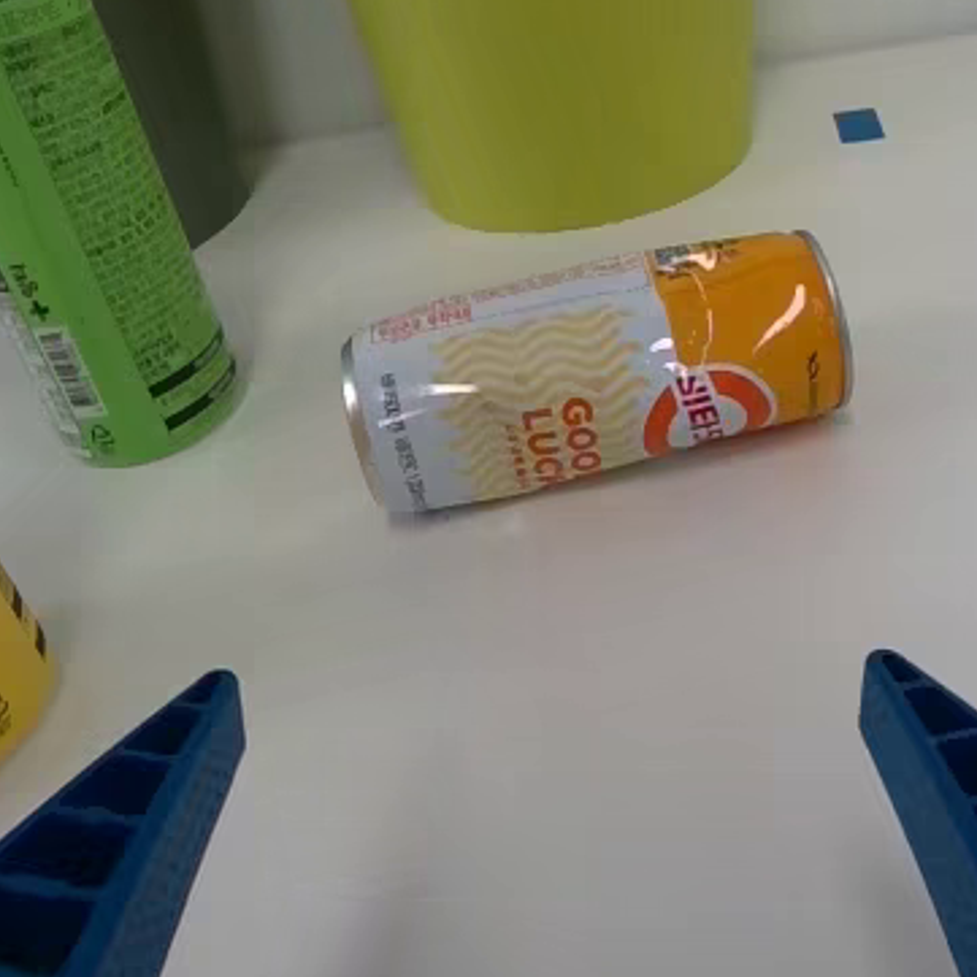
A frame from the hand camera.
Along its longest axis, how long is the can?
5 inches or so.
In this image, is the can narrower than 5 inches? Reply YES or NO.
YES
